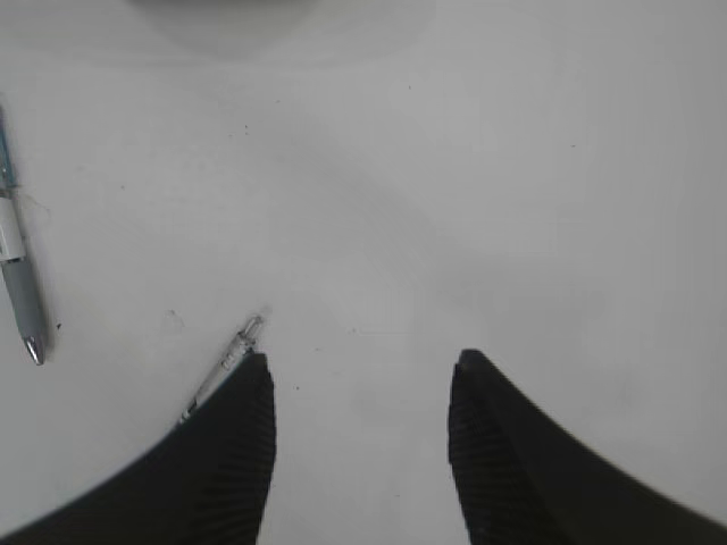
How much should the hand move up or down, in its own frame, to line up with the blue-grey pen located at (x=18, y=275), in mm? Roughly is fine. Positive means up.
-53
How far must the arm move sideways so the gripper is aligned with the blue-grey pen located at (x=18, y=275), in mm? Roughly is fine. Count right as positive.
-167
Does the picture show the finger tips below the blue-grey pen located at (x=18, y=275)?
yes
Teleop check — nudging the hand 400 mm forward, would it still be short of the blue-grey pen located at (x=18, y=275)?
no
